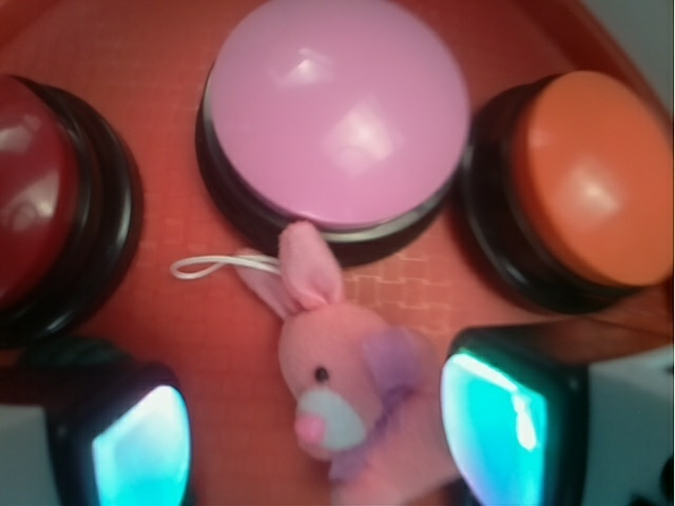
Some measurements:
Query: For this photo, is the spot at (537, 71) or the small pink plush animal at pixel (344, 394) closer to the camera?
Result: small pink plush animal at pixel (344, 394)
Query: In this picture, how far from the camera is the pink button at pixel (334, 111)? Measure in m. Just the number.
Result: 0.087
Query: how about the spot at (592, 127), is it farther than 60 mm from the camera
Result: Yes
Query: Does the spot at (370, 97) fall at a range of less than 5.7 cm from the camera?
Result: No
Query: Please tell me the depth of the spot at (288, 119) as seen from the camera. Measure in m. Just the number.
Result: 0.085
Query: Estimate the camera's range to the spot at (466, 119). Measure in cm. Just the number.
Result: 9.3
